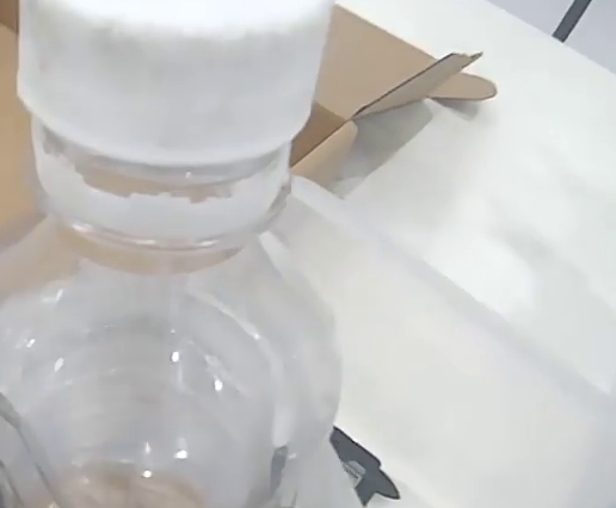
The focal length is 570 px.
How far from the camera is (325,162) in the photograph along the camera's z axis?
0.339m

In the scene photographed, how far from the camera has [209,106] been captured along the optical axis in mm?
70

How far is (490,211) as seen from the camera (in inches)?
18.19

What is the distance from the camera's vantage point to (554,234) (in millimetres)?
470

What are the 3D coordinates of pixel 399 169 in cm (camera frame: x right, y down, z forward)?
(6.0, -5.7, 46.0)

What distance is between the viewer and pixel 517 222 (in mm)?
465

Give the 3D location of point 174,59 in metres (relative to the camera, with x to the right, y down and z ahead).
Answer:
(-0.014, -0.021, 0.065)

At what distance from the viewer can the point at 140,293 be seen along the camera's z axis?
0.084 metres

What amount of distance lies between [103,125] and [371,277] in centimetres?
18.8

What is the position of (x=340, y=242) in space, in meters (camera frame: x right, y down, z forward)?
(0.012, -0.004, 0.248)

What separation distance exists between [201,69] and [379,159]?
0.400m

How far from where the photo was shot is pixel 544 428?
0.244m

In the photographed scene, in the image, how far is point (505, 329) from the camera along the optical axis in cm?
23.7

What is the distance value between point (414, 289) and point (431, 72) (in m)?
0.211

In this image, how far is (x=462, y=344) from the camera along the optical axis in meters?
0.245
